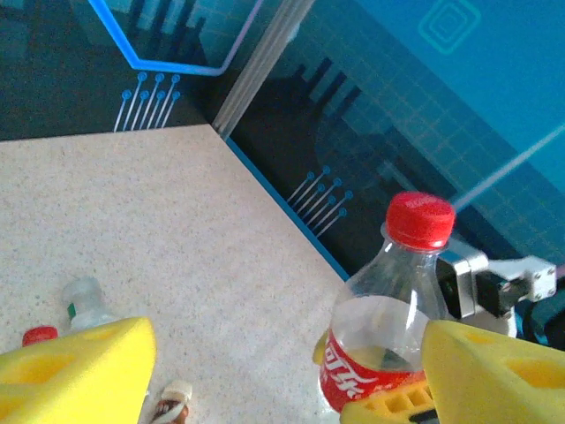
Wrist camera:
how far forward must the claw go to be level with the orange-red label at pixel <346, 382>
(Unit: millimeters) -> About 61 mm along the axis.
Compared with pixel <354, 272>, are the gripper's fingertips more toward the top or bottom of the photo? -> The gripper's fingertips are closer to the bottom edge than pixel <354, 272>.
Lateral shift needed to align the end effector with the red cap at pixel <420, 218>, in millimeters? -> 60 mm right, roughly.
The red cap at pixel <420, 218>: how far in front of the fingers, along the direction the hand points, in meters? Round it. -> Approx. 0.07 m.
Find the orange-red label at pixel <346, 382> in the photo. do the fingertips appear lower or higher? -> The fingertips are higher in the photo.
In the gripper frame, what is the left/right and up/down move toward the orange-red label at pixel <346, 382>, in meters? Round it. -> It's 0.03 m right and 0.10 m down in the gripper's frame.
